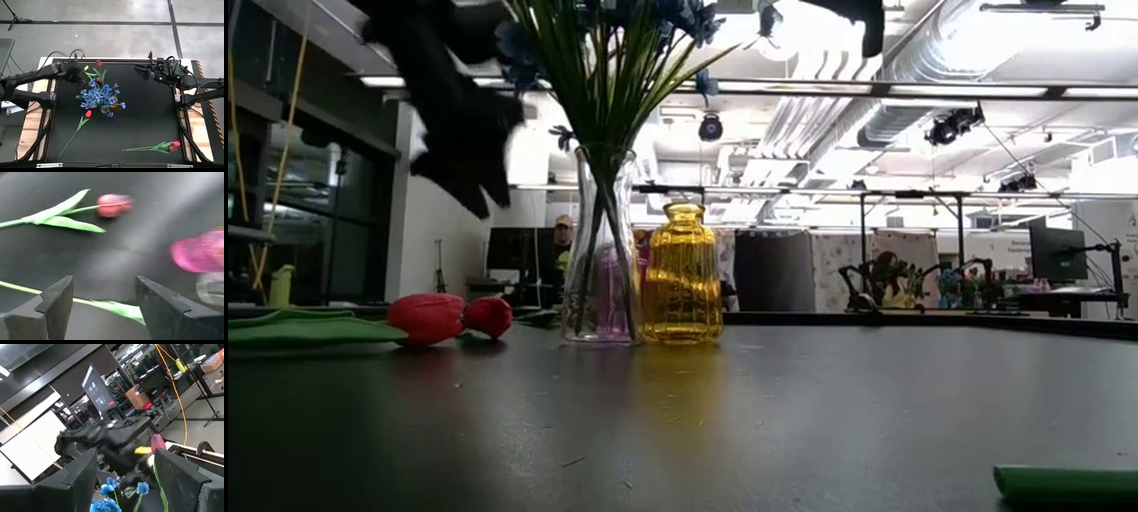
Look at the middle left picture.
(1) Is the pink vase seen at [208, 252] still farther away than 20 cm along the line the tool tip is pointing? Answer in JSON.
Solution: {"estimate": false}
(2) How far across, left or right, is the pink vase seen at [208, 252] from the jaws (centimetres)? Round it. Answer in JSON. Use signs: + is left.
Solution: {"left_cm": -15}
